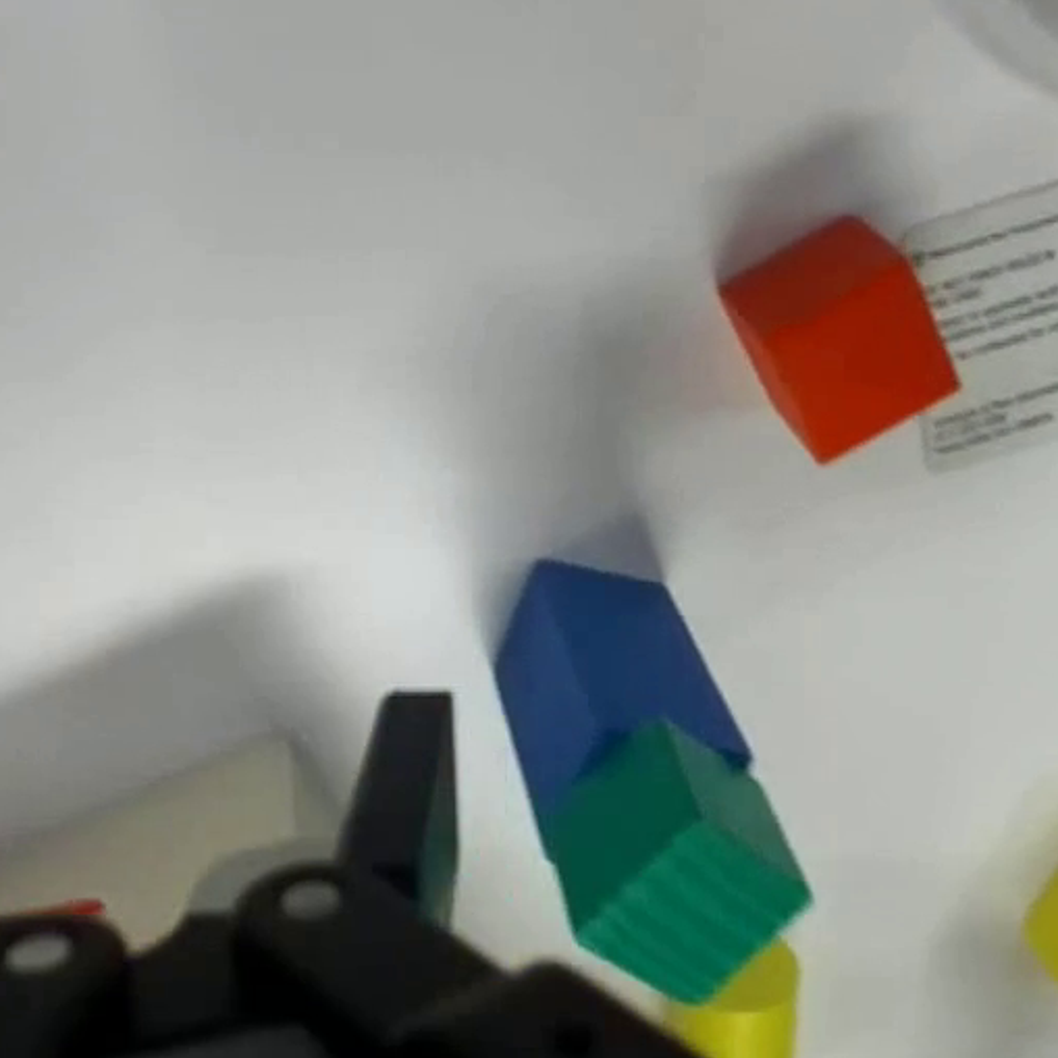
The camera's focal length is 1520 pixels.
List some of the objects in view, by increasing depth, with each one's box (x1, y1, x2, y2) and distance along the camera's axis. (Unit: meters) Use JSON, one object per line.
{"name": "green ridged cube", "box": [540, 721, 811, 1004], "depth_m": 0.238}
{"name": "wooden letter block", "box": [721, 216, 958, 464], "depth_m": 0.263}
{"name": "blue block", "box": [495, 559, 752, 817], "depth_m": 0.280}

